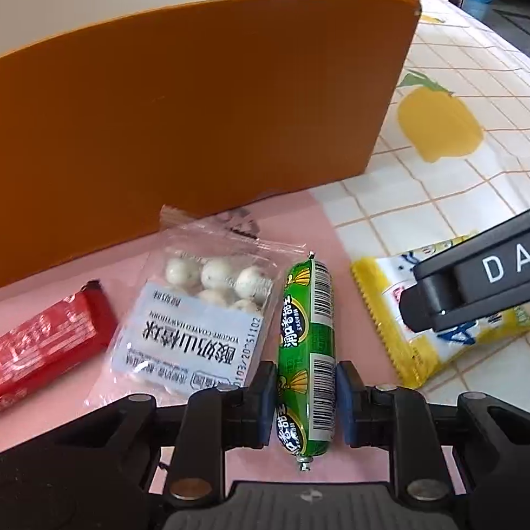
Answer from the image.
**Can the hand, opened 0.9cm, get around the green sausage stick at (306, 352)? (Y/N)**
N

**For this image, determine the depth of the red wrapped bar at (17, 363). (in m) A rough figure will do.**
roughly 0.14m

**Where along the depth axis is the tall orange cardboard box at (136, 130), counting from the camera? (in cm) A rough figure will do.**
roughly 14cm

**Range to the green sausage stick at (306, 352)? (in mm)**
roughly 145mm

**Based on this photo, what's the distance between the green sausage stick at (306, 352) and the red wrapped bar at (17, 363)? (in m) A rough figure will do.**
roughly 0.12m

